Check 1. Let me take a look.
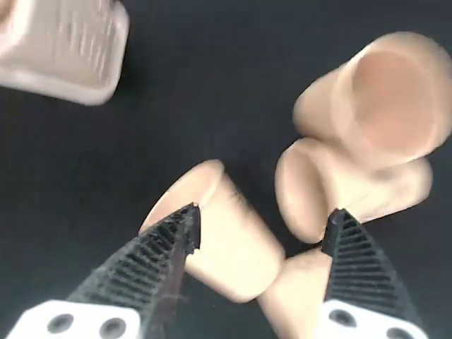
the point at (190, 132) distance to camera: 25.2 centimeters
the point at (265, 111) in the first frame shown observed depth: 25.6 centimeters
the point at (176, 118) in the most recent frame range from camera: 24.9 centimeters
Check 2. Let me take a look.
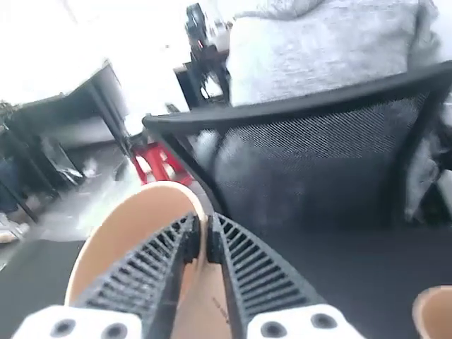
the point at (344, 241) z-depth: 44.5 centimeters
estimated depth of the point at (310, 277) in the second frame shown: 42.4 centimeters
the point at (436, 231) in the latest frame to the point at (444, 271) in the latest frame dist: 5.6 centimeters
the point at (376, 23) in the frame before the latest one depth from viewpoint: 25.5 centimeters
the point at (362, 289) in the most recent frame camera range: 38.9 centimeters
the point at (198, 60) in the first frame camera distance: 24.4 centimeters
